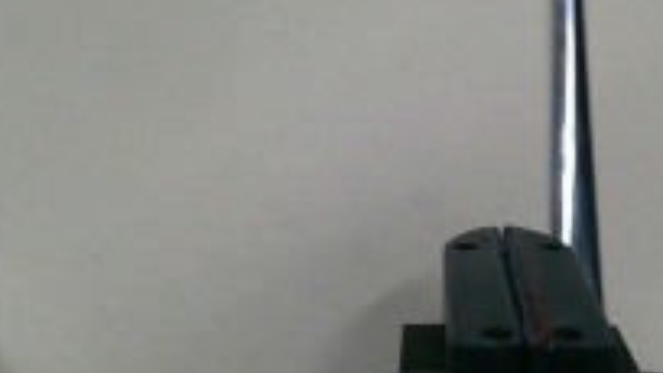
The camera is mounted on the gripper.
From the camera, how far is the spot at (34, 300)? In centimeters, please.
12.5 cm.
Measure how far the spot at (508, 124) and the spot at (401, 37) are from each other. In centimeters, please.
3.0 cm.
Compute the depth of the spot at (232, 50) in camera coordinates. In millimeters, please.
149 mm.
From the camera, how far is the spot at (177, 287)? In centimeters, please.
12.4 cm.
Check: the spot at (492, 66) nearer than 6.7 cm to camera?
No.
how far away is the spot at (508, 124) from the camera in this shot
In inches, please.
5.4 in.
